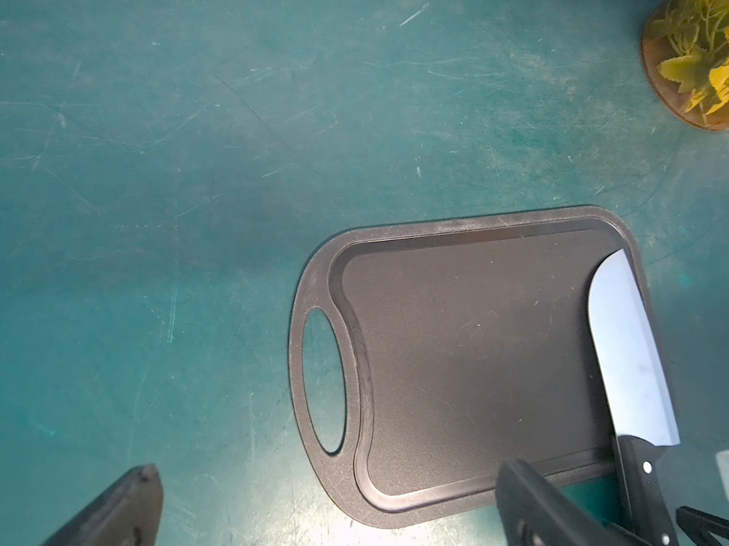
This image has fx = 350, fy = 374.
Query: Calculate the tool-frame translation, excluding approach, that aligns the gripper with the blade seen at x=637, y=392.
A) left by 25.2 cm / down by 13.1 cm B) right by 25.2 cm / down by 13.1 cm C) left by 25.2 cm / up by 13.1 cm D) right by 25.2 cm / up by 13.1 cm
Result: B
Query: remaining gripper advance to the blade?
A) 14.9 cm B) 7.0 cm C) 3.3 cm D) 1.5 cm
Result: A
